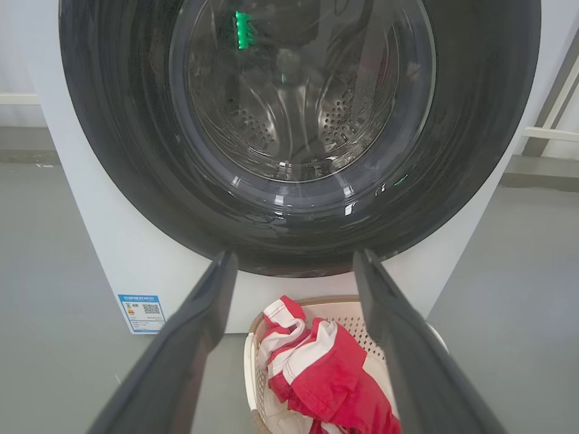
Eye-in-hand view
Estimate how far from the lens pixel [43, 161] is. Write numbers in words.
Forty-two inches
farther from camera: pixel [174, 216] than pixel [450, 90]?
Yes
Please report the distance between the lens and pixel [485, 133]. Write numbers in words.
Thirteen inches
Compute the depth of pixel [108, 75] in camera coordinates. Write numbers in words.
Twelve inches
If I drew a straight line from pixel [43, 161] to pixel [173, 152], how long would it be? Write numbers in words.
Forty-one inches
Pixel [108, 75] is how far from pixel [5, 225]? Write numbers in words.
Thirty-three inches
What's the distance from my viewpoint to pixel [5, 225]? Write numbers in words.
Thirty-three inches
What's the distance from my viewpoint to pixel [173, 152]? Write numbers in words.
Fourteen inches
